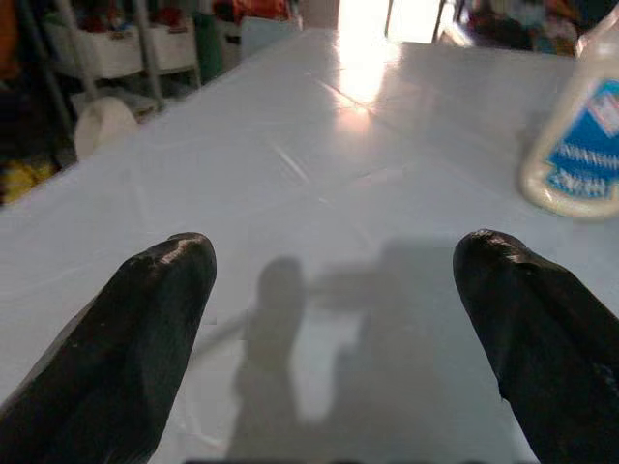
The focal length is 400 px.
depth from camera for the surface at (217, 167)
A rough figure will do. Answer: 27 centimetres.
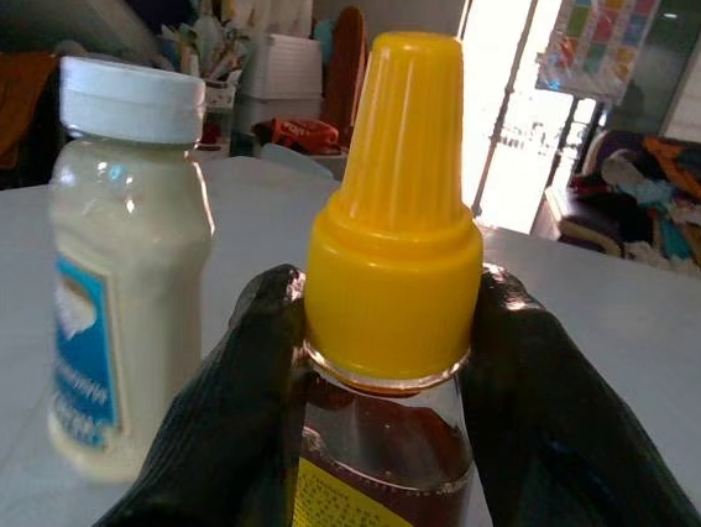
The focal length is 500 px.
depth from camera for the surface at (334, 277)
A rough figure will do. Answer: 7 centimetres.
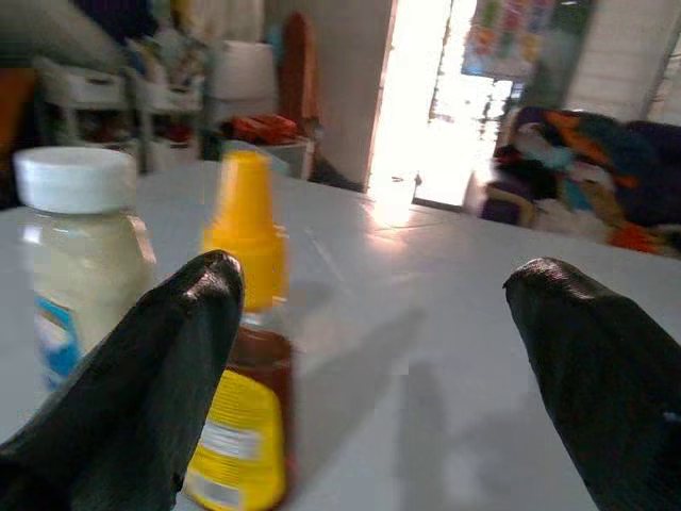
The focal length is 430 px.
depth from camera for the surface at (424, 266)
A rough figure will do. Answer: 47 centimetres.
